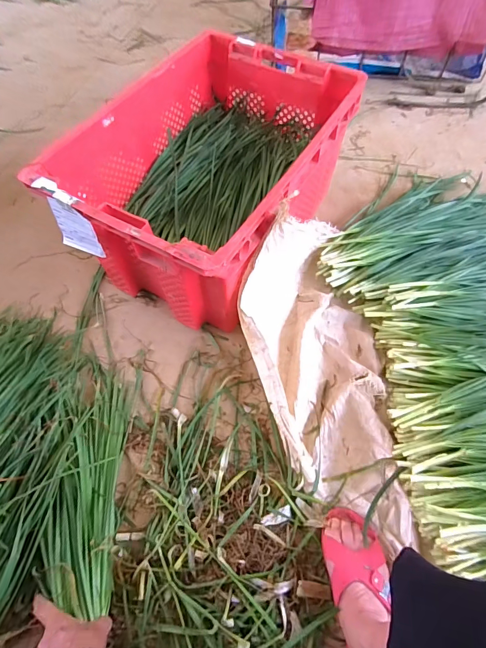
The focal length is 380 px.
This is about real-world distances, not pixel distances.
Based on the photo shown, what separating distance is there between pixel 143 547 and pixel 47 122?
4.291ft

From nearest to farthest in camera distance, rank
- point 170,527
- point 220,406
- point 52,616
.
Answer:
1. point 52,616
2. point 170,527
3. point 220,406

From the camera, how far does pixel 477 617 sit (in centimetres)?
27.2

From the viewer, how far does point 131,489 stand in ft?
2.321

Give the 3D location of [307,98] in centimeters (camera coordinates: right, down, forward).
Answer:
(15.1, -52.8, 88.7)

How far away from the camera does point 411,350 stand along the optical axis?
0.778 metres

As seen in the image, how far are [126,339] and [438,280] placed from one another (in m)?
0.702

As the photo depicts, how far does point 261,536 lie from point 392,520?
0.236 metres

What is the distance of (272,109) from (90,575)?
1056 mm

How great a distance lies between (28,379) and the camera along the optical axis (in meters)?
0.764

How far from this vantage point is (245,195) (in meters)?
0.875

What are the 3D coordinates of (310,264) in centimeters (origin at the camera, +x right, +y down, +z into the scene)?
(16.8, -14.8, 94.0)

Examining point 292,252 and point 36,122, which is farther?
point 36,122

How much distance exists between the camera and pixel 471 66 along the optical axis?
140.8 cm

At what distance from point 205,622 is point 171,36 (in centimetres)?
198.2

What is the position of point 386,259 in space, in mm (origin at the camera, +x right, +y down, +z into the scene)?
(336, -150, 885)

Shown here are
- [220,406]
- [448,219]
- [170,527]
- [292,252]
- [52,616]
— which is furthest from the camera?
[448,219]

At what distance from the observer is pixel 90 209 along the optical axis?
62.5cm

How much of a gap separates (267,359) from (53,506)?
0.449 meters

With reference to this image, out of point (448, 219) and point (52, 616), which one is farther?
point (448, 219)

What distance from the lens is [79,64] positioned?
1.503 metres

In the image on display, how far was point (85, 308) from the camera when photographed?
0.905m

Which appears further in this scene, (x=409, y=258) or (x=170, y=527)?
(x=409, y=258)
